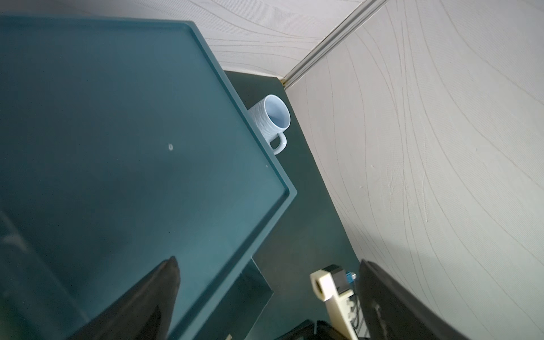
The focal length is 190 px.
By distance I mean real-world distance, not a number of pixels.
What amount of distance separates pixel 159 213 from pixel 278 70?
0.63 metres

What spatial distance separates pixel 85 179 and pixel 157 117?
6.0cm

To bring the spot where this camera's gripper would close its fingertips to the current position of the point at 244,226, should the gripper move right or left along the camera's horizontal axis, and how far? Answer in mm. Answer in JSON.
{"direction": "left", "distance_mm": 21}

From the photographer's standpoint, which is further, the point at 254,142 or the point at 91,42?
the point at 254,142

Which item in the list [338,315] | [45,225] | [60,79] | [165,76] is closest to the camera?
[45,225]

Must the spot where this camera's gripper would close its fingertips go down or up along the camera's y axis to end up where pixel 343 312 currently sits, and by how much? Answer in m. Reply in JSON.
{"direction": "down", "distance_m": 0.140}

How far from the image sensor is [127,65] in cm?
14.4

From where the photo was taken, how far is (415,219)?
0.56m

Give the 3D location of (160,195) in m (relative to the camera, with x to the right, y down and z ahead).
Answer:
(-0.074, 0.019, 0.131)

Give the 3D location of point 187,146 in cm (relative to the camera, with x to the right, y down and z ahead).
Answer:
(-6.6, -1.5, 15.5)

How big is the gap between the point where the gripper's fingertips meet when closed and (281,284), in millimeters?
386

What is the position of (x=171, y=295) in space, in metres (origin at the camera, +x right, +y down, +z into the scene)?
(-0.046, 0.058, 0.091)

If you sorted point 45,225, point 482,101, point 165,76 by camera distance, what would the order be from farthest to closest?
point 482,101 → point 165,76 → point 45,225

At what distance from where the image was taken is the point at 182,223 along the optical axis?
134mm

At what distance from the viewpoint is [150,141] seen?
0.452 feet

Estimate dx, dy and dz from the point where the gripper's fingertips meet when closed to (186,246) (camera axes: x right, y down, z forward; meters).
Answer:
(-0.057, 0.001, 0.035)

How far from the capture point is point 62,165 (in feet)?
0.34

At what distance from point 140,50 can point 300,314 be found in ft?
1.72

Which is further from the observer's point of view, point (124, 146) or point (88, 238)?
point (124, 146)

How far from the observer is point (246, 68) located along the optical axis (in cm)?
56.7

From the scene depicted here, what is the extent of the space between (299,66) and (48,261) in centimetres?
71.3

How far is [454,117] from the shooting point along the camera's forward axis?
0.46m

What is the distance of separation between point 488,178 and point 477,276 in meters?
0.25

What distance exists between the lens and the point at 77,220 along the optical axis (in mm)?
101

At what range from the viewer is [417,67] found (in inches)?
19.15

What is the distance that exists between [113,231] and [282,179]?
0.477ft
